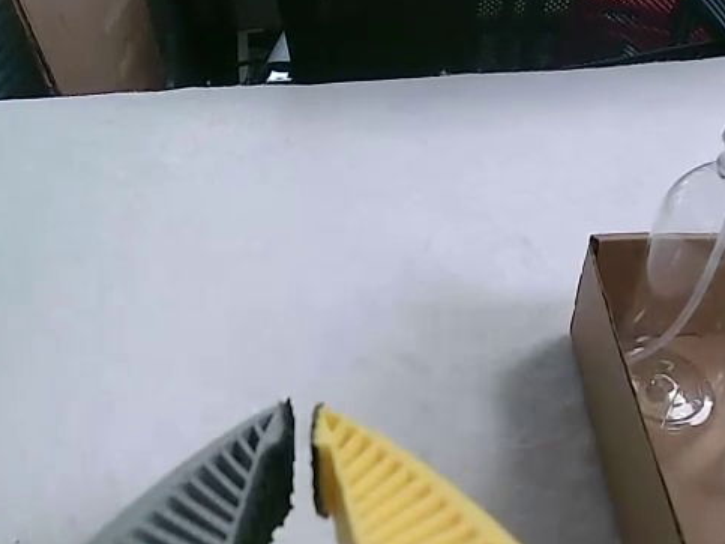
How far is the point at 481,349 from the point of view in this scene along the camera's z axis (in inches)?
11.17

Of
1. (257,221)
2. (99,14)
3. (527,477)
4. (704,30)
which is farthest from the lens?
(99,14)

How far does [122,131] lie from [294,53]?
10.22 inches

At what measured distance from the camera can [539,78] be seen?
0.447 m

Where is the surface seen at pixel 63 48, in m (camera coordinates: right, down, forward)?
(-0.434, -0.323, 0.982)

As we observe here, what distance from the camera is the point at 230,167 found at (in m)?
0.395

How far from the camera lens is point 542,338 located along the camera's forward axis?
28.6cm

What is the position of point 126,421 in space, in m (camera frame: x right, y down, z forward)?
(-0.094, 0.059, 0.266)

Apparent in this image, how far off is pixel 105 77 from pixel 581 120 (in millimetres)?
907

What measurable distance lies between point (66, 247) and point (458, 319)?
8.07 inches

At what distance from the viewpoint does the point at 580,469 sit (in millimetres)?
241

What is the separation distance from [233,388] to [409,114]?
0.225 m

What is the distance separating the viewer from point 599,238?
0.811 feet

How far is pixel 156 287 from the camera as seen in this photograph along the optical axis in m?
0.323

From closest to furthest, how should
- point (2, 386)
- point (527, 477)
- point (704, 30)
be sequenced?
point (527, 477)
point (2, 386)
point (704, 30)

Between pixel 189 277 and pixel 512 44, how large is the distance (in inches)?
16.54

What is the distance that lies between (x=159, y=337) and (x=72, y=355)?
0.038m

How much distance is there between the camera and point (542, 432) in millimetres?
253

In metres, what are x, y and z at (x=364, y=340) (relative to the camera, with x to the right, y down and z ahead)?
(0.001, 0.029, 0.291)

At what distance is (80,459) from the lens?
0.254 metres

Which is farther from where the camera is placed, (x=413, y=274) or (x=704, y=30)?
(x=704, y=30)

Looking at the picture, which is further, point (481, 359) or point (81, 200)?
point (81, 200)

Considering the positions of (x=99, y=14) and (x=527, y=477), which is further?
(x=99, y=14)
